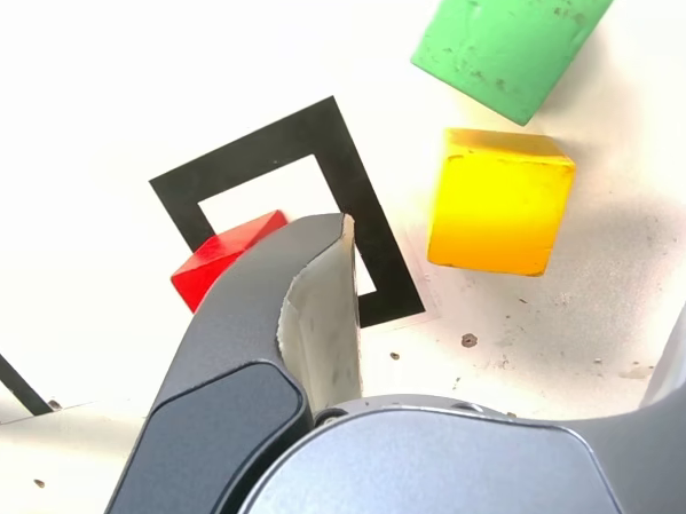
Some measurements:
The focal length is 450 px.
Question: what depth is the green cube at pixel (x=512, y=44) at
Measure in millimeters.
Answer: 122 millimeters

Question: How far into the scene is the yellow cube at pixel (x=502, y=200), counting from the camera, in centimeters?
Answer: 14.1 centimeters

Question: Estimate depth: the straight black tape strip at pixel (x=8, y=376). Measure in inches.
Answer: 11.6 inches

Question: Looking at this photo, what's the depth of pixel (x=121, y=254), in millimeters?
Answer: 232 millimeters

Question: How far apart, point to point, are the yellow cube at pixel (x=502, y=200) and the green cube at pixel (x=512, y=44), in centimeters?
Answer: 4.5 centimeters

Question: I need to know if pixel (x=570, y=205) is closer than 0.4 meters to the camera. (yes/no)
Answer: yes

